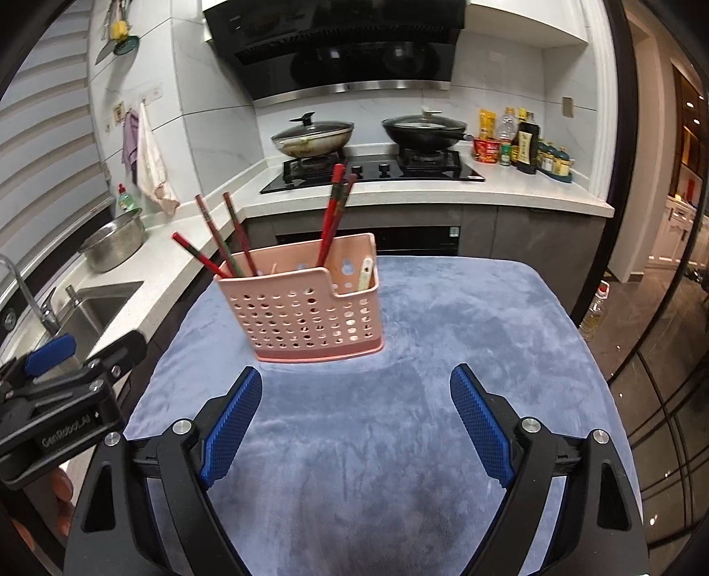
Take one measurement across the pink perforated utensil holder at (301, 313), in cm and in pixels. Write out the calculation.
Physical size ≈ 15.9 cm
Edge pixels: (292, 244), (309, 362)
Apparent size = √((309 − 292)² + (362 − 244)²) = 119 px
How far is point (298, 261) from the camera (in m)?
0.340
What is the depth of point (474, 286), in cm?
44.7
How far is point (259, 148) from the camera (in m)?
1.156
